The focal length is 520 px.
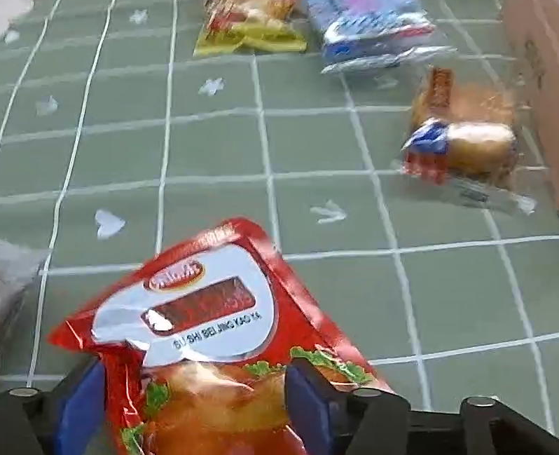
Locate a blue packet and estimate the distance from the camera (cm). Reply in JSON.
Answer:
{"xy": [373, 16], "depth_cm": 29.0}

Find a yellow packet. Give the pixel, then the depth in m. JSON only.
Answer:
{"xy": [246, 16], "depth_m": 0.312}

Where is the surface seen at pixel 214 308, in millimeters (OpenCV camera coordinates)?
(-17, 21, 132)

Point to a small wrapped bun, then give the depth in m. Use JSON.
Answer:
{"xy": [464, 132], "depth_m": 0.244}

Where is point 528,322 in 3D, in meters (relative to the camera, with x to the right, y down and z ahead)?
(0.106, 0.038, 0.201)

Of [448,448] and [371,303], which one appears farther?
[371,303]

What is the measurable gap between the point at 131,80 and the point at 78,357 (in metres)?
0.179

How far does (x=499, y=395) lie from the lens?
183mm

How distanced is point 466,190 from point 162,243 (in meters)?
0.146

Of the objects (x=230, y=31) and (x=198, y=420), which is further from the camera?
(x=230, y=31)

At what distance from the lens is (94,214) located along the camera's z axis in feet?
0.770

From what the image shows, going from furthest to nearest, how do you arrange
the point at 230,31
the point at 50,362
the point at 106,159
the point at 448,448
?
the point at 230,31, the point at 106,159, the point at 50,362, the point at 448,448

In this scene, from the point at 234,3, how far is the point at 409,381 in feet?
0.835

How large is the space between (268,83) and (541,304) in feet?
0.618

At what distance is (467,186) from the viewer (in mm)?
247

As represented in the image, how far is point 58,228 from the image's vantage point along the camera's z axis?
0.229 metres

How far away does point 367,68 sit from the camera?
1.000ft

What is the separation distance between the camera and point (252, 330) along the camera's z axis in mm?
130

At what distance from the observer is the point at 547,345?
194 mm

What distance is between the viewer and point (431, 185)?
0.247m

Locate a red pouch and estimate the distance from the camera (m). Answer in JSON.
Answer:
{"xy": [208, 367], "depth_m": 0.123}
